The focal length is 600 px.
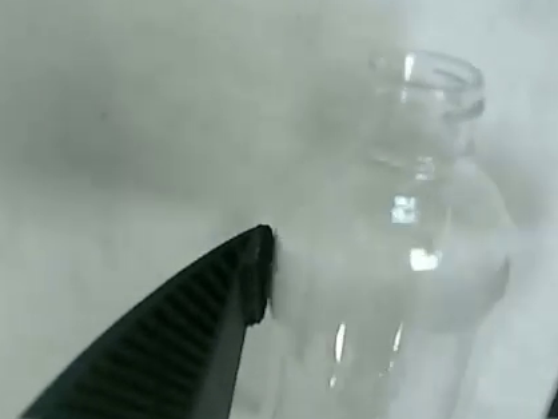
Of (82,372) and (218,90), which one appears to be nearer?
(82,372)

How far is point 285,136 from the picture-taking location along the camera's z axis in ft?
0.460

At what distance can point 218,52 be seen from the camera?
13.3 centimetres

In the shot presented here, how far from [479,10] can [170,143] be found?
0.248 ft

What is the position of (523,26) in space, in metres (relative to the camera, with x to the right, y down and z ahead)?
(0.051, -0.039, 0.123)

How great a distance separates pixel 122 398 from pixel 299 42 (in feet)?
0.262

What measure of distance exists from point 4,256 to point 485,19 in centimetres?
13.2

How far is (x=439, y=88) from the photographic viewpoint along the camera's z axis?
0.428 ft

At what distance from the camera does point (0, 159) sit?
5.91 inches

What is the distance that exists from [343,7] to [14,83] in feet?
0.252

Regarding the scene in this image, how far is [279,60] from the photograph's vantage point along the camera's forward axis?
132 millimetres

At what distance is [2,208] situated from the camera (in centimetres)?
15.7

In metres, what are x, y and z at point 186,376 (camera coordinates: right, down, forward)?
(-0.014, 0.026, 0.095)

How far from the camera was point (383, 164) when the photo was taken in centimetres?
14.0

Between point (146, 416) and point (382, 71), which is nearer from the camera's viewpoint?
point (146, 416)

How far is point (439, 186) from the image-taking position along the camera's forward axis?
139mm

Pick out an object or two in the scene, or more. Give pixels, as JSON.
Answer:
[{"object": "uncapped clear bottle", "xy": [411, 199]}]

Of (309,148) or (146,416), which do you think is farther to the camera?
(309,148)
